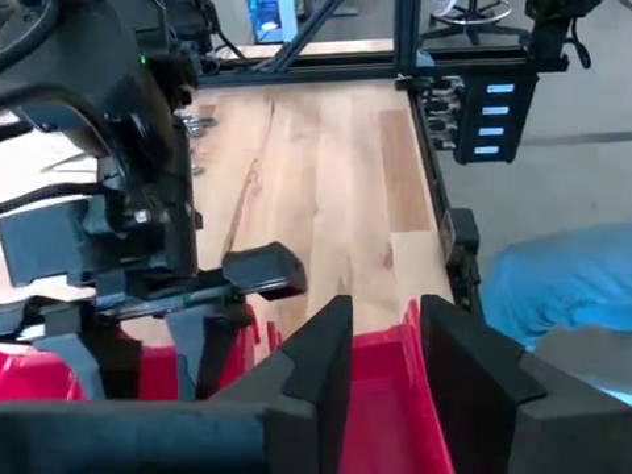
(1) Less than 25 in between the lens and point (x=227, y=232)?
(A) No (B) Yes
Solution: (B) Yes
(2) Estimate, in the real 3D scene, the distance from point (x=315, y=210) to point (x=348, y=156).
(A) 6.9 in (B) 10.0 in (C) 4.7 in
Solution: (C) 4.7 in
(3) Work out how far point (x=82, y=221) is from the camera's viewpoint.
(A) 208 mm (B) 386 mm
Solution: (A) 208 mm
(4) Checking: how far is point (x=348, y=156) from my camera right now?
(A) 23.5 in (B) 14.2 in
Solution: (A) 23.5 in
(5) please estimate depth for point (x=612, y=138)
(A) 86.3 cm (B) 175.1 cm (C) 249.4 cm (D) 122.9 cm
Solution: (B) 175.1 cm
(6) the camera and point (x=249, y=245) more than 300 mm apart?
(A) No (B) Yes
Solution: (B) Yes
